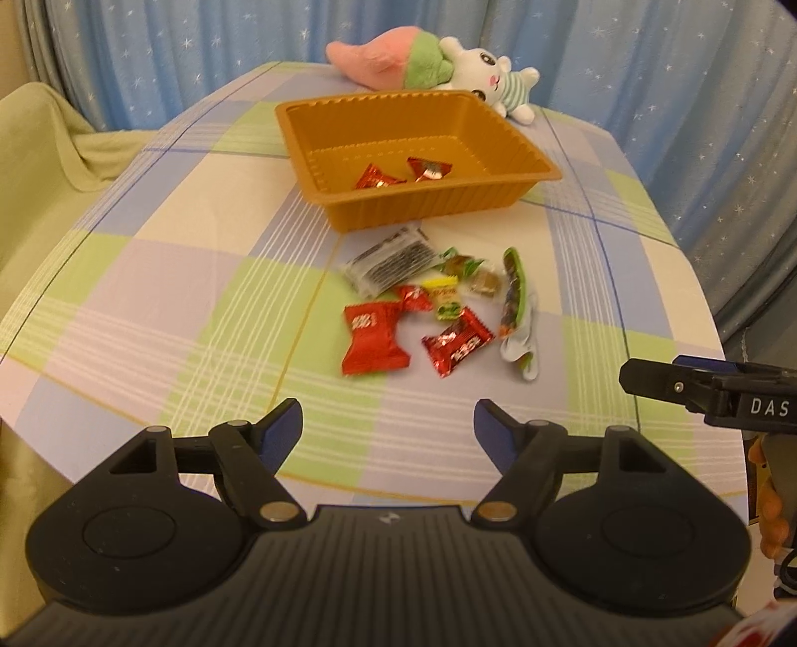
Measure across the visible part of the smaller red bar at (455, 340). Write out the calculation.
Actual span ≈ 5.1 cm
Endpoints: (430, 360), (481, 321)
Apparent span = √((481 − 430)² + (360 − 321)²) = 64 px
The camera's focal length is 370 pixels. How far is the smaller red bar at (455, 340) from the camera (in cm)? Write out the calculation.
Depth = focal length × actual span / apparent span = 370 × 5.1 / 64 = 29.5 cm
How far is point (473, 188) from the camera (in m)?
0.341
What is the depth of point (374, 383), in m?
0.263
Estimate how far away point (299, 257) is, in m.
0.329
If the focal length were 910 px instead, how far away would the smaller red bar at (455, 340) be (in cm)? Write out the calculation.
Depth = focal length × actual span / apparent span = 910 × 5.1 / 64 = 72.5 cm
